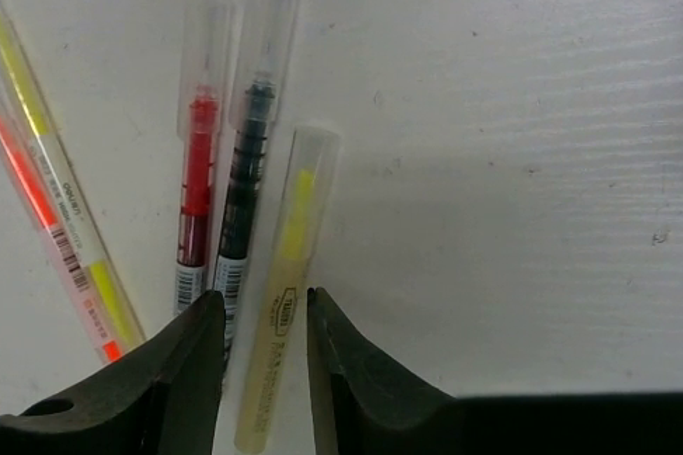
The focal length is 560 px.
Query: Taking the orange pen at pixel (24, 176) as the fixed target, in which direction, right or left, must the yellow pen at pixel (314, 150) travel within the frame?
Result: Left.
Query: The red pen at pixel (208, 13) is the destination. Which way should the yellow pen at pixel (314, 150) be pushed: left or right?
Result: Left.
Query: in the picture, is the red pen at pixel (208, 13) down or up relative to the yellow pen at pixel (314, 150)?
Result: Up.
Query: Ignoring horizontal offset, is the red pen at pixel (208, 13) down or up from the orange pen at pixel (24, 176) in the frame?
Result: Up.
